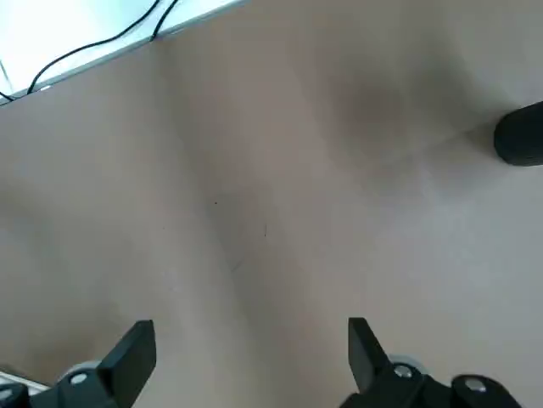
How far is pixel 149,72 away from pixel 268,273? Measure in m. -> About 0.409 m.
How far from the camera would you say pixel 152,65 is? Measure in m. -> Estimated at 0.573 m.
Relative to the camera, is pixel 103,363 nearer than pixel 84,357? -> Yes.
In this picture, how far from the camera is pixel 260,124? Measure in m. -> Its depth is about 0.568 m.
